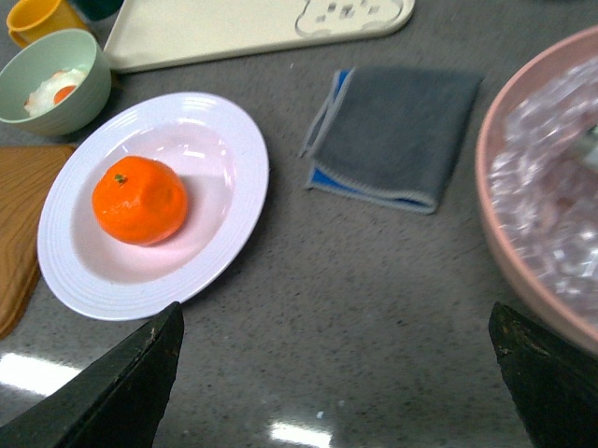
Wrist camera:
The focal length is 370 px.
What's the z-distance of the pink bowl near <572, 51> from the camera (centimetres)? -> 21.0 cm
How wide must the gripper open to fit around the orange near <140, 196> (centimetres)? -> 7.4 cm
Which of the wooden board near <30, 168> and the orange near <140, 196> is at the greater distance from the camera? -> the wooden board
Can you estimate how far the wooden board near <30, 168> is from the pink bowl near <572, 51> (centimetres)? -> 49.9 cm
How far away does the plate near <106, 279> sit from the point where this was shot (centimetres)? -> 30.0 cm
